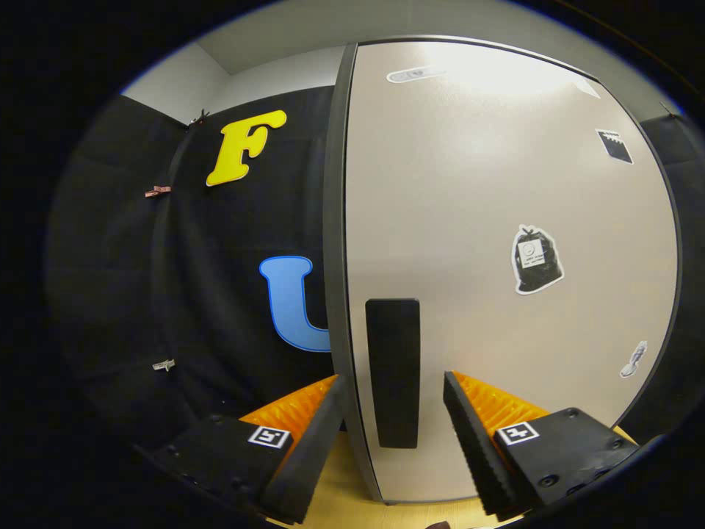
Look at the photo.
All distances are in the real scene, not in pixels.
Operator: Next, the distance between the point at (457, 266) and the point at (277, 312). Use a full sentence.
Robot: From the point at (457, 266) to the point at (277, 312) it is 57.6 cm.
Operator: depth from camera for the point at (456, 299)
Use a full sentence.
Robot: The depth at the point at (456, 299) is 13.9 cm.
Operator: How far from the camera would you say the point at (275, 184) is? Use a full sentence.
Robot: The z-distance from the camera to the point at (275, 184) is 64.7 cm.
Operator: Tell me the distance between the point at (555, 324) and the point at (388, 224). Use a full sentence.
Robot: Measured point to point, the point at (555, 324) and the point at (388, 224) are 14.8 cm apart.
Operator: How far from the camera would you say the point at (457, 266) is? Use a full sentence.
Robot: Relative to the camera, the point at (457, 266) sits at a depth of 13.9 cm.
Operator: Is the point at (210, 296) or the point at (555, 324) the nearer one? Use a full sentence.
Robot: The nearer to the camera, of the point at (210, 296) and the point at (555, 324), is the point at (555, 324).
